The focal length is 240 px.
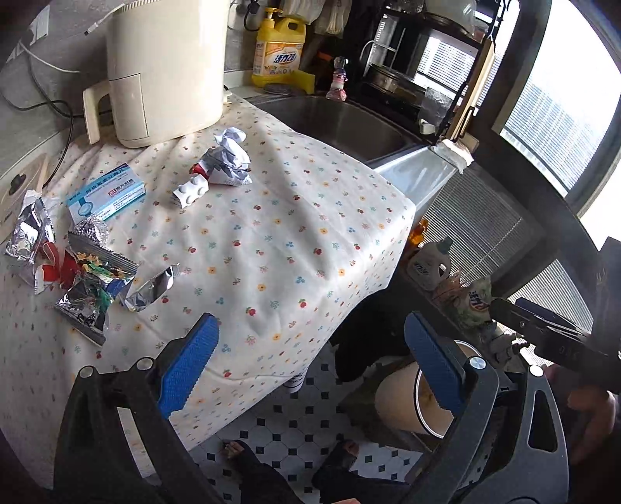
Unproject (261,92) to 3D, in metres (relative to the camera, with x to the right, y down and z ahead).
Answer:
(-0.128, -0.407, 0.518)

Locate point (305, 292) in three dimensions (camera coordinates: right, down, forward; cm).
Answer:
(-0.4, 3.9, 21.0)

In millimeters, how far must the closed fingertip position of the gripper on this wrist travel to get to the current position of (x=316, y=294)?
85

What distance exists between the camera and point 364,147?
604mm

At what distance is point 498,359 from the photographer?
749mm

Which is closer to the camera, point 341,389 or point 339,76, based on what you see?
point 339,76

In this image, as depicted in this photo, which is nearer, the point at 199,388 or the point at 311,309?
the point at 199,388

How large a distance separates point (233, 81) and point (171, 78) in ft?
1.187

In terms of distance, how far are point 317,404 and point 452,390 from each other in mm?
1074

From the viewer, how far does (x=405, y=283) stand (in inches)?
37.79

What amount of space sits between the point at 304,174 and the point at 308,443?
1.068 meters

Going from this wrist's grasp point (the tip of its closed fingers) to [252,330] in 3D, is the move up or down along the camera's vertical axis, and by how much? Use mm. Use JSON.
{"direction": "down", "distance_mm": 31}

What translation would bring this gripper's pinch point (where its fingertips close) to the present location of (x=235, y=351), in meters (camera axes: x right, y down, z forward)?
(-0.058, 0.046, 0.038)

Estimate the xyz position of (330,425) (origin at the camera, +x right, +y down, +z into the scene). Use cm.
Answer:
(8.9, 79.7, 85.5)

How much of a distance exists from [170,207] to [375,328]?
1.164 m

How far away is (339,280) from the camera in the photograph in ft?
0.756

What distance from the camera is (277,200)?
0.272m

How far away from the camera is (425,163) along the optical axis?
43.8 centimetres

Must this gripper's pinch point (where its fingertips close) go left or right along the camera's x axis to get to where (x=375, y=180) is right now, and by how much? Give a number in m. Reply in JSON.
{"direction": "right", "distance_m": 0.095}

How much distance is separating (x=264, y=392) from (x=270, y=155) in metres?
0.323

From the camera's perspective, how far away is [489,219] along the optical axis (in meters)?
0.684

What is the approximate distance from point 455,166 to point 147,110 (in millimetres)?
637

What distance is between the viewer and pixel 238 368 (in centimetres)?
16.8

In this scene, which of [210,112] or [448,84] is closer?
[210,112]

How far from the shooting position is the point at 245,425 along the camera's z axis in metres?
0.792

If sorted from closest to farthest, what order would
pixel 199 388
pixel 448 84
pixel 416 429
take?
1. pixel 199 388
2. pixel 416 429
3. pixel 448 84

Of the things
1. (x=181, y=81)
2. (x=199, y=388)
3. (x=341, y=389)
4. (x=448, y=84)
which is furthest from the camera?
(x=341, y=389)
